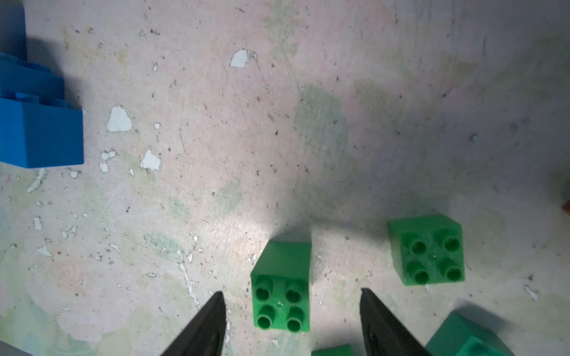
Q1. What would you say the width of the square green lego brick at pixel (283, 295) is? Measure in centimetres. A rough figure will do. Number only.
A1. 3

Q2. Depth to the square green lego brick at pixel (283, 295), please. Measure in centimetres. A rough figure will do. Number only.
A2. 11

